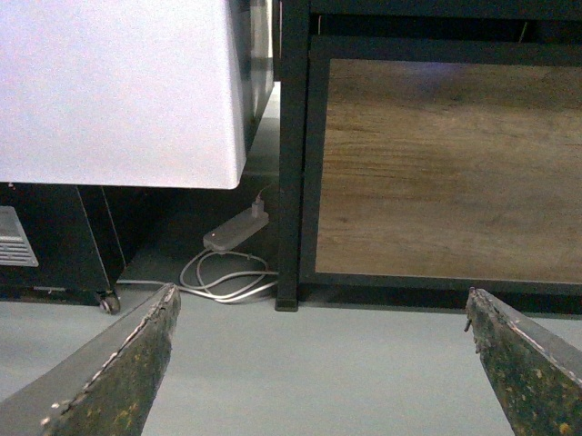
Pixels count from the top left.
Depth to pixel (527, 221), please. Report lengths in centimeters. Approximately 65.1 centimetres
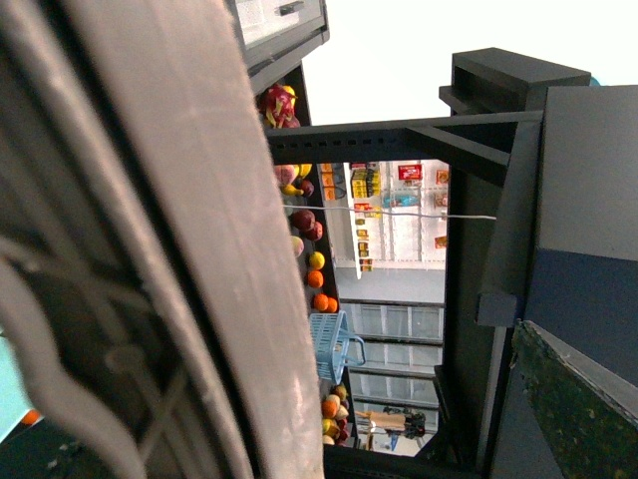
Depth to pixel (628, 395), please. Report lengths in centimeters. Approximately 6.9 centimetres
